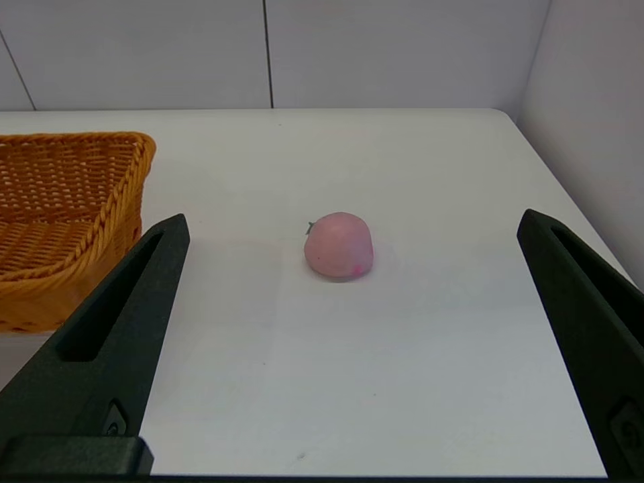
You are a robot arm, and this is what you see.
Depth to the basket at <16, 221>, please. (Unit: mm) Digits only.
464
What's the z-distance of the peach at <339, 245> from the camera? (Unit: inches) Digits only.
15.0
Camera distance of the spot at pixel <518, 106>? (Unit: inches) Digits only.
28.3
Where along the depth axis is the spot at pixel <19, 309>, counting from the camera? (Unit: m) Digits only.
0.296
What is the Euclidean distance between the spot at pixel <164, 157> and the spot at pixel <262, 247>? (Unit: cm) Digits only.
25.9
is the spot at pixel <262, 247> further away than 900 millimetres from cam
No.
